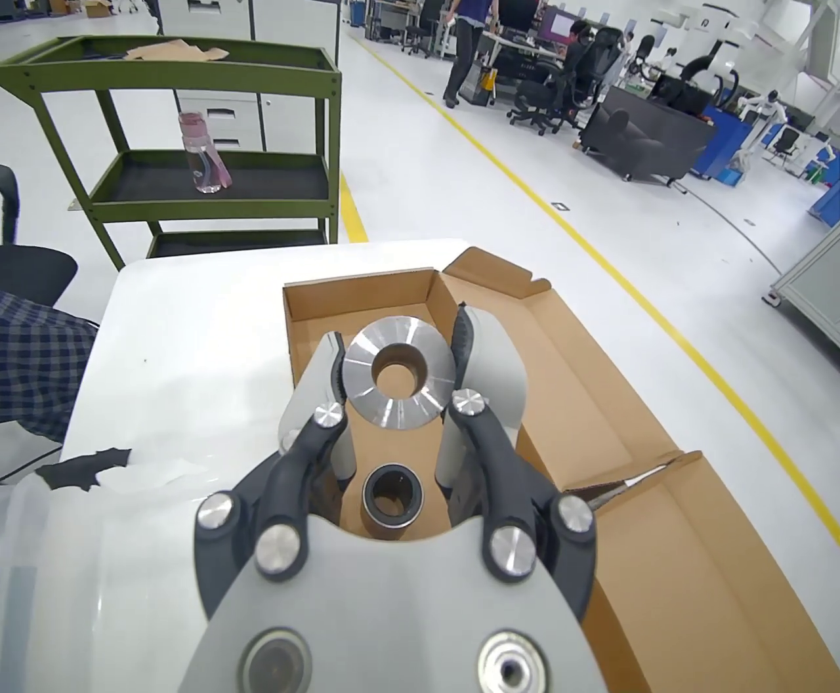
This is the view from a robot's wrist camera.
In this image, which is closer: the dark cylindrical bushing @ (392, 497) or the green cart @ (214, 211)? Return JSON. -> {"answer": "dark cylindrical bushing"}
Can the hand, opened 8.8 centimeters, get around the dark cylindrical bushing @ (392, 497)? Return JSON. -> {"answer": true}
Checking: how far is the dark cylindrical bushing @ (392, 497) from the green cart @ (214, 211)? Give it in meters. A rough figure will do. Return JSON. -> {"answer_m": 0.89}
